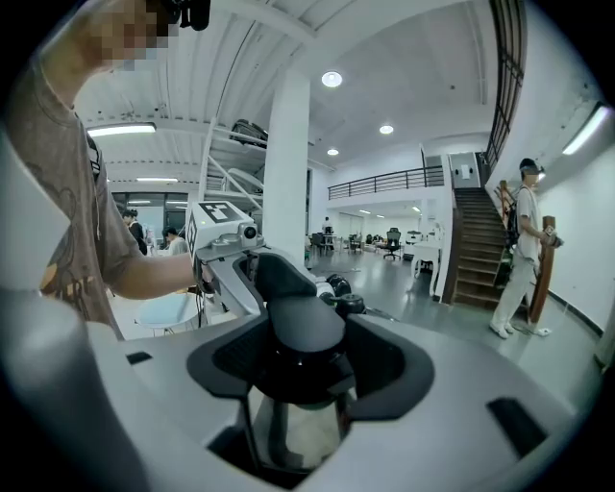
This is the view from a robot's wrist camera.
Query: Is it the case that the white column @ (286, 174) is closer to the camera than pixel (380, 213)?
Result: Yes
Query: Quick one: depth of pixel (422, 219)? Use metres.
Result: 4.605m
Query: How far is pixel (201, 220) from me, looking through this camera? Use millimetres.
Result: 160mm
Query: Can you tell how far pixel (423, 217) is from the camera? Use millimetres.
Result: 4573mm
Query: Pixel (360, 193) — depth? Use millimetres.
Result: 6485mm
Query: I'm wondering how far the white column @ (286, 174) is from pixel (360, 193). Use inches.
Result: 253.9in
